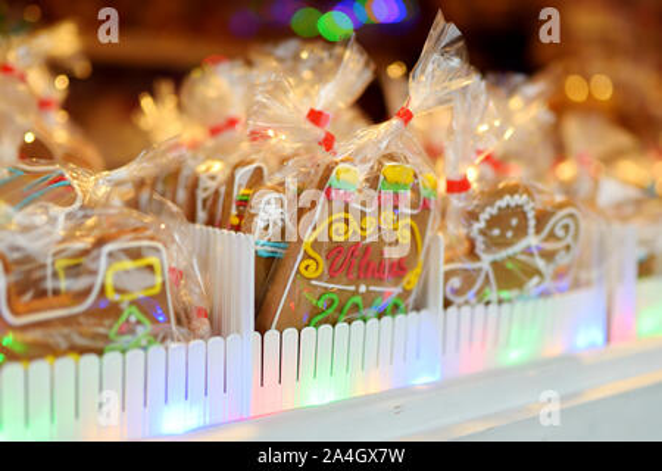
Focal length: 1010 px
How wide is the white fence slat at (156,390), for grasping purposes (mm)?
10
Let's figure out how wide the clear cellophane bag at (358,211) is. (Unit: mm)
104
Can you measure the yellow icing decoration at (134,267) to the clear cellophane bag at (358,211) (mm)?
154
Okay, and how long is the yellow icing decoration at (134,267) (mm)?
34
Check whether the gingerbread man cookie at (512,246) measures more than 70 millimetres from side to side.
Yes
